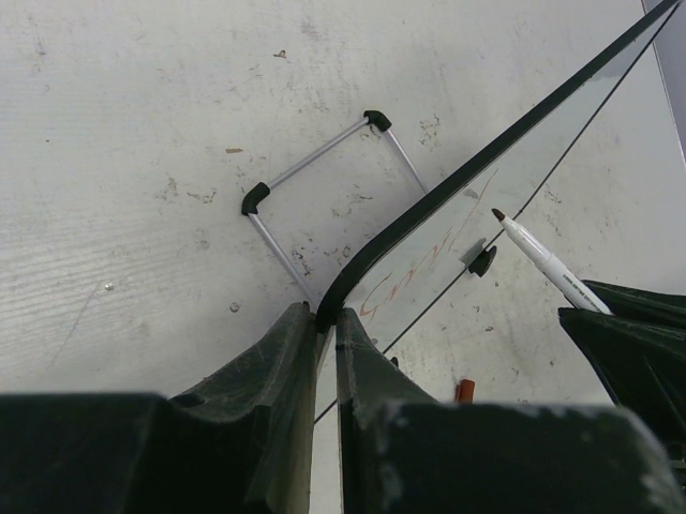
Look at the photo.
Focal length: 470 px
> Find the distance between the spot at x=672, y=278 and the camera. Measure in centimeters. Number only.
63.3
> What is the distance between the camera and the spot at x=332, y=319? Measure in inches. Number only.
5.3
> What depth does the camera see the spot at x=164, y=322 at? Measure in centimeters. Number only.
28.4
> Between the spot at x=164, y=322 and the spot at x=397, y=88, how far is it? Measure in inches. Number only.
11.1
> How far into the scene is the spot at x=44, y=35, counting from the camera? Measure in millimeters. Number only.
272
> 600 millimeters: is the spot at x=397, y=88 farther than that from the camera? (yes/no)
no
